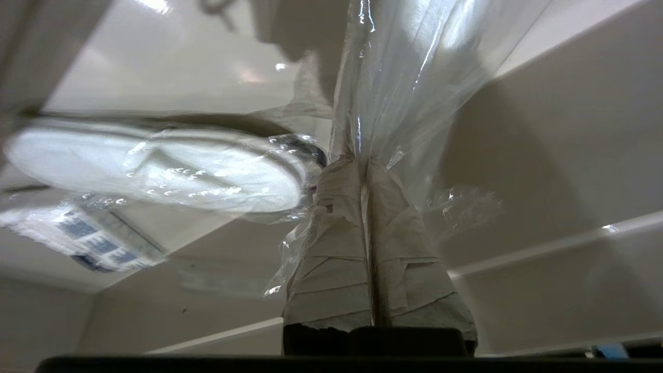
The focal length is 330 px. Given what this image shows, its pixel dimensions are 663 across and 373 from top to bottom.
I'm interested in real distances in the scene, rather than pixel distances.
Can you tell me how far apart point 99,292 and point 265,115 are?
0.604 m

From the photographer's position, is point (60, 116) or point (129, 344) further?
point (129, 344)

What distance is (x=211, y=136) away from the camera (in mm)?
286

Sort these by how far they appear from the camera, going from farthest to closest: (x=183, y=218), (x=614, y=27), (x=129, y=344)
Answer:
(x=129, y=344), (x=183, y=218), (x=614, y=27)

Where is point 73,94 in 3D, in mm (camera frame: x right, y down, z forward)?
(-200, -71, 259)

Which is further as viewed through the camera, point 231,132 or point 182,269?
point 182,269

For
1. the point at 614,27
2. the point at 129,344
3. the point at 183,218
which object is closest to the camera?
the point at 614,27

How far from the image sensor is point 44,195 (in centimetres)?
36.5

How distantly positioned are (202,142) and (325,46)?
0.433 feet

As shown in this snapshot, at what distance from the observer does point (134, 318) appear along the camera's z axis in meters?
0.601

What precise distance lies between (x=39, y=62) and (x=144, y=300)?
0.467 metres

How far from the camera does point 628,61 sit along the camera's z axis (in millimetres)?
231

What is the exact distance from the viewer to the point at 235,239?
1.383 ft

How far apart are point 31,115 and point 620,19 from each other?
45.7cm

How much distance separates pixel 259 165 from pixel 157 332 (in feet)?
1.387

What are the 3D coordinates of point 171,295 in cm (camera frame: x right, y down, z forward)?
(-26.0, 17.7, 54.5)

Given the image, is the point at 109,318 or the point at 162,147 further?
the point at 109,318

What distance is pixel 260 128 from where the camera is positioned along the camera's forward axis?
0.293 m

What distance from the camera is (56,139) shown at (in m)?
0.286

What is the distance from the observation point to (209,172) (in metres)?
0.301

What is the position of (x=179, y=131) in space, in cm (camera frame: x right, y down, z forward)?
(-13.0, -4.7, 28.6)

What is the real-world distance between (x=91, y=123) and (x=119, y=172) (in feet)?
0.155

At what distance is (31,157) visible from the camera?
30.3 centimetres
